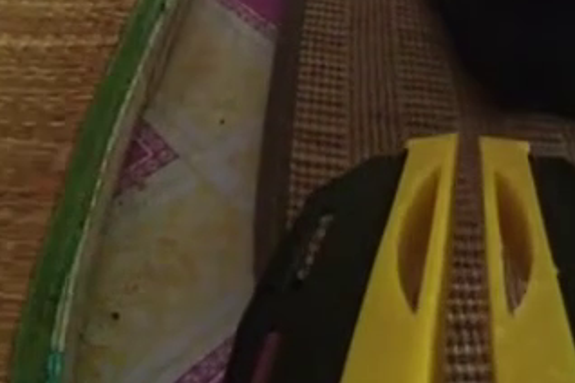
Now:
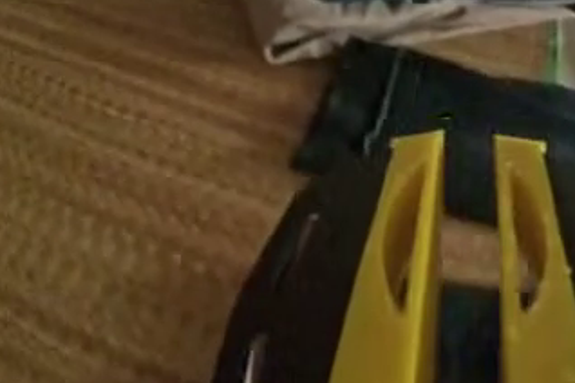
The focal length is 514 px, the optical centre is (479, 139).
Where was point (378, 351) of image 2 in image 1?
on the gripper
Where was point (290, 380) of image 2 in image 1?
on the gripper
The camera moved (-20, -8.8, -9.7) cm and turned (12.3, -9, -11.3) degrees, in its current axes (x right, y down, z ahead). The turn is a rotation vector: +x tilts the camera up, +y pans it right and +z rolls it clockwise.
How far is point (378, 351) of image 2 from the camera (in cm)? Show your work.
Match in image 1: it moves with the camera, so can't triangulate
Depth by eye ≈ 7.3 cm
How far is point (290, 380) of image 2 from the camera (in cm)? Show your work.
Match in image 1: it moves with the camera, so can't triangulate
Depth by eye ≈ 6.8 cm
